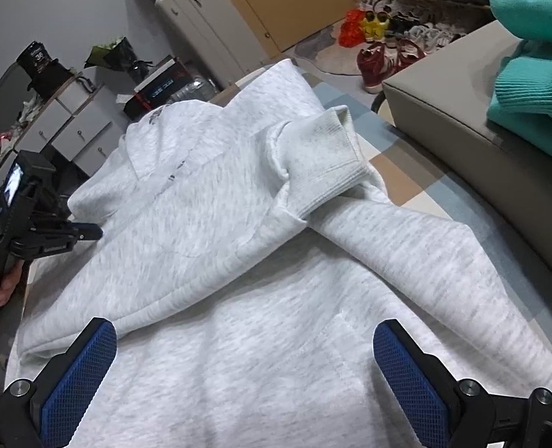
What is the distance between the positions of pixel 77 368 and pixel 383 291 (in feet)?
0.46

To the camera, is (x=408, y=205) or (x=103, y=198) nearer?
(x=408, y=205)

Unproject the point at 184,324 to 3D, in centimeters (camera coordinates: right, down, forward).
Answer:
(-7.4, 8.2, 23.5)

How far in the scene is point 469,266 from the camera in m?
0.13

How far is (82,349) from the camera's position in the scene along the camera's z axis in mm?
81

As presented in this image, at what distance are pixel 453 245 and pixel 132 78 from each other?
1.77 m

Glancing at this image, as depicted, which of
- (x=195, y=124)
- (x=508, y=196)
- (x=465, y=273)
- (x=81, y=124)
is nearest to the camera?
(x=465, y=273)

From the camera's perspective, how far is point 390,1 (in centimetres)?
126.5

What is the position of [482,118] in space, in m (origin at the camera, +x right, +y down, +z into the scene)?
(0.139, -0.070, 0.162)

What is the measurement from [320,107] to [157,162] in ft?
0.79

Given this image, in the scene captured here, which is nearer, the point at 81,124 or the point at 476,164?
the point at 476,164

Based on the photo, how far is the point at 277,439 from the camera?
0.417ft

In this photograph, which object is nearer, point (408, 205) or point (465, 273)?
point (465, 273)

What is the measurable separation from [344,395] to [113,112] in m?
1.63

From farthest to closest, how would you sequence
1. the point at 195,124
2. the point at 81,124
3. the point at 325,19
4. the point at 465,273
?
the point at 325,19, the point at 81,124, the point at 195,124, the point at 465,273

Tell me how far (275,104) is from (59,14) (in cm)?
182.2

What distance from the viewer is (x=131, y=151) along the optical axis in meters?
0.43

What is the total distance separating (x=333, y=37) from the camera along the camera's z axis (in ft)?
5.11

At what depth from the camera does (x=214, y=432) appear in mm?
160

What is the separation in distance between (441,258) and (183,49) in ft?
6.02

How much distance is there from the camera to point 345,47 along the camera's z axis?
1.40 m

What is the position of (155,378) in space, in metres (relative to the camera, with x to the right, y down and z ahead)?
(-0.094, 0.123, 0.208)

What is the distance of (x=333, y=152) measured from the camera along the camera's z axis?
0.20 meters
